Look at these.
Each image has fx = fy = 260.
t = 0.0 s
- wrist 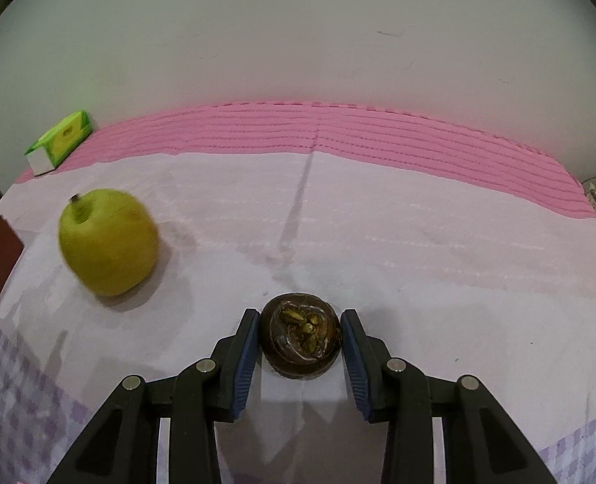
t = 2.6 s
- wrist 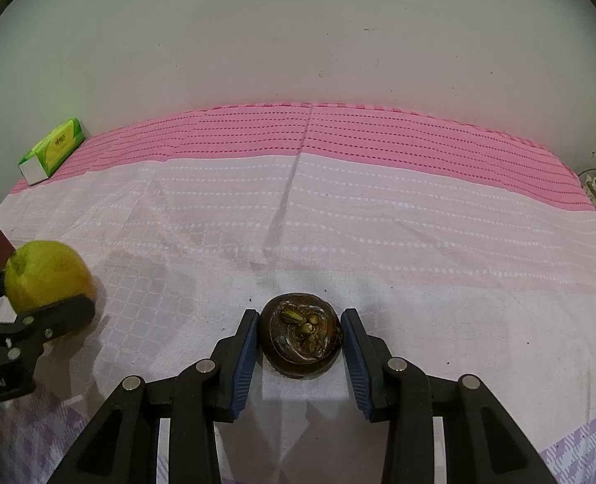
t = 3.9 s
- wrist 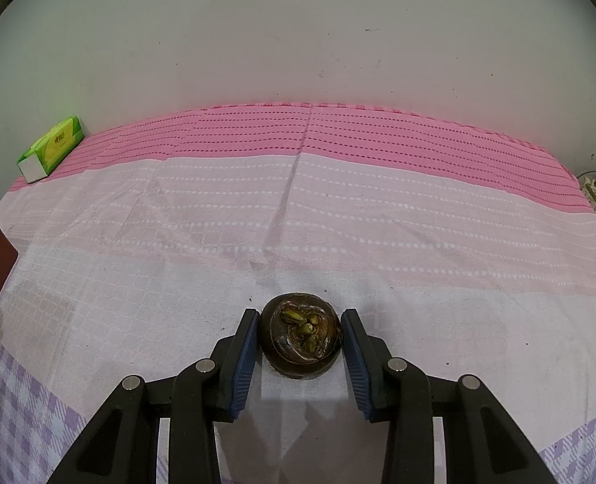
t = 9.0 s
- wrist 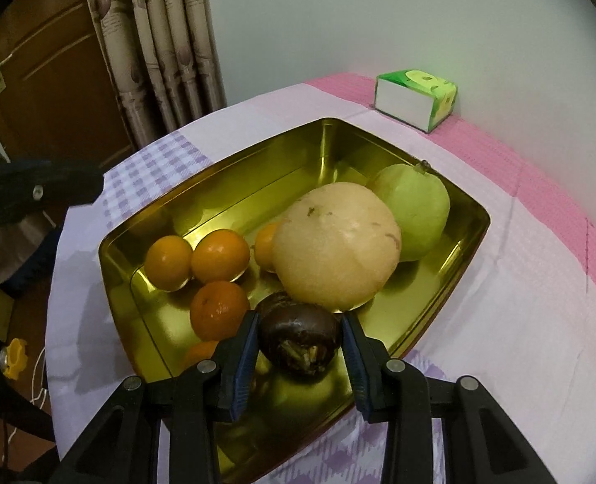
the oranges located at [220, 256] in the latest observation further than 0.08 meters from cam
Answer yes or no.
Yes
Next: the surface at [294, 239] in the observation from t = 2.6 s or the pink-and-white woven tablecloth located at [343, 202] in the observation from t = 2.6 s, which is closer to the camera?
The surface at [294, 239] in the observation from t = 2.6 s
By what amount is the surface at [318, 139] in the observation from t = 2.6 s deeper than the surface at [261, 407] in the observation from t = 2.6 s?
About 0.155 meters
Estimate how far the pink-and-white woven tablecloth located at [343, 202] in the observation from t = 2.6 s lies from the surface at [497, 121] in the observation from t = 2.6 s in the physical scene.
About 0.336 meters
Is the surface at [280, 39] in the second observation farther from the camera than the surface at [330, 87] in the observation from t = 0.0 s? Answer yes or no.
No
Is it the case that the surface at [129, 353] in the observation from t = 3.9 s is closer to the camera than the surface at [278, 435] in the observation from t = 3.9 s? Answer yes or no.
No
